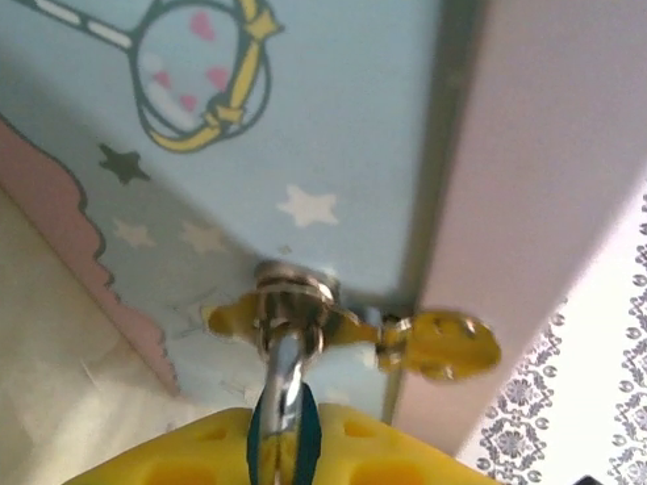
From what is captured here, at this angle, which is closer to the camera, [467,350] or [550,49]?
[550,49]

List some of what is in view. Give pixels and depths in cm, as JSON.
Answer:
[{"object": "padlock", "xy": [282, 422], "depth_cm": 7.1}]

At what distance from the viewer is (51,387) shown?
89 mm

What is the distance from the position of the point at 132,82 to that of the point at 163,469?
0.05 m

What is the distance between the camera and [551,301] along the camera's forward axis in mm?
68

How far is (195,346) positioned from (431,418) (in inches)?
2.03

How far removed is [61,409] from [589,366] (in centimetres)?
63.2

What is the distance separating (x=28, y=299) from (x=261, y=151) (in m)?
0.05

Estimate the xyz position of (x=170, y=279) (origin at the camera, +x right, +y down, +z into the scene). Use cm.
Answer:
(-2.5, 0.6, 8.3)

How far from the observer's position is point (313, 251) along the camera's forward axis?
2.73 inches

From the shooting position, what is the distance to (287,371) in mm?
73

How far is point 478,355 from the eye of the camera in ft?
0.26

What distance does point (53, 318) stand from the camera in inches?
3.41

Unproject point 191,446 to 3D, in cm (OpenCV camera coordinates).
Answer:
(-1.9, 3.0, 7.4)

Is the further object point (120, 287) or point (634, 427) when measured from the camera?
point (634, 427)

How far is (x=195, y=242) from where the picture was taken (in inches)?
2.85

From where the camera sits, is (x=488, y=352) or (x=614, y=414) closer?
(x=488, y=352)

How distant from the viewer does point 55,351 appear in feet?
0.29
